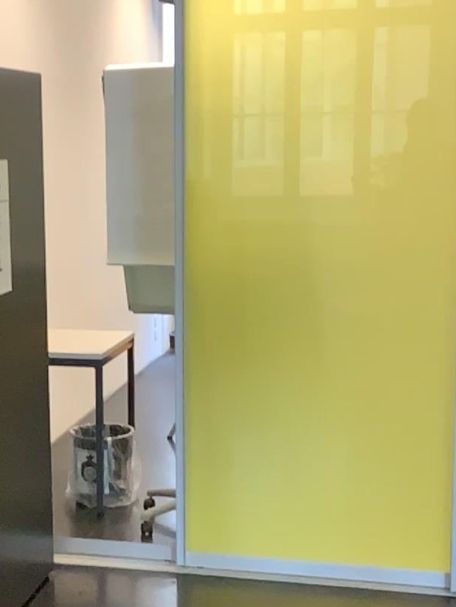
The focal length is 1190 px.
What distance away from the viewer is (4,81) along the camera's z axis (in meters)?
3.79

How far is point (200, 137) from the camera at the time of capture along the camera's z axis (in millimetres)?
4354

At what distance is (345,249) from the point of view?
14.2 ft

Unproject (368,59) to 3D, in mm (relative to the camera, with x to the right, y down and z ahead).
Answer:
(486, -851, 4221)

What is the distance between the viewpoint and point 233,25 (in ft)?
14.0

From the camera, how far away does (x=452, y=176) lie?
4239 millimetres

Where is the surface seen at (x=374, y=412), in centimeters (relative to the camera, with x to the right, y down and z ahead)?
(53, 40, 440)

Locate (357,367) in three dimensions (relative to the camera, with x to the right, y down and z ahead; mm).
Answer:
(468, 234, 4390)

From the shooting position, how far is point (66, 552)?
455cm

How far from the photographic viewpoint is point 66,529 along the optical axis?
4.56 meters

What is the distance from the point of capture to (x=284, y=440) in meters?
4.47

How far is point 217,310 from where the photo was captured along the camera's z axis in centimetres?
444
